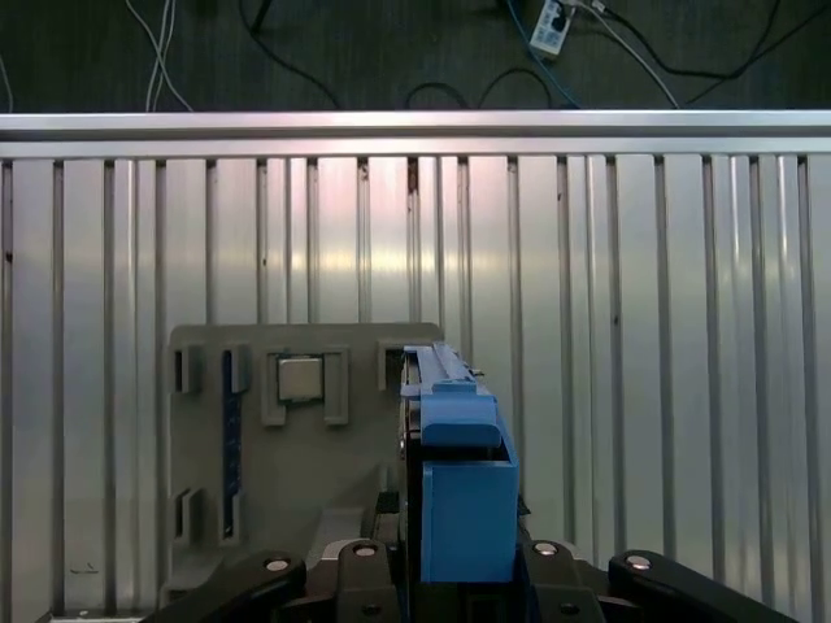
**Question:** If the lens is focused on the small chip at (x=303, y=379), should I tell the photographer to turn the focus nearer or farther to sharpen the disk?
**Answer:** nearer

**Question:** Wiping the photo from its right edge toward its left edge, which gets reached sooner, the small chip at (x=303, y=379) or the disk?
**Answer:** the disk

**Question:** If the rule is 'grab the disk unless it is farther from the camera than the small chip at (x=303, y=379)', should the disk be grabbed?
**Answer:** yes

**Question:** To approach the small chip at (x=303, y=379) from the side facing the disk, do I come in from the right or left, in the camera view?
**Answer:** right

